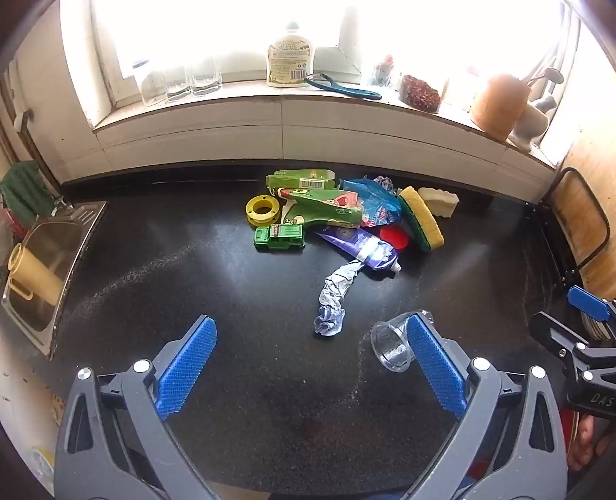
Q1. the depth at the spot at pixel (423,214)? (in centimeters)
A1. It's about 31.2 centimeters away.

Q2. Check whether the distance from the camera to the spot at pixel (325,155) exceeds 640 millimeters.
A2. no

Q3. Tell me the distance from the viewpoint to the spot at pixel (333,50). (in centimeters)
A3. Approximately 29.4 centimeters.

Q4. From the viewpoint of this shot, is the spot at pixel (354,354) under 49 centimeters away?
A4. yes

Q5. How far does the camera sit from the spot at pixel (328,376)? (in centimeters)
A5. Somewhere near 25.9 centimeters.

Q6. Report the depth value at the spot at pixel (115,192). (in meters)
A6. Estimated at 0.427 meters.

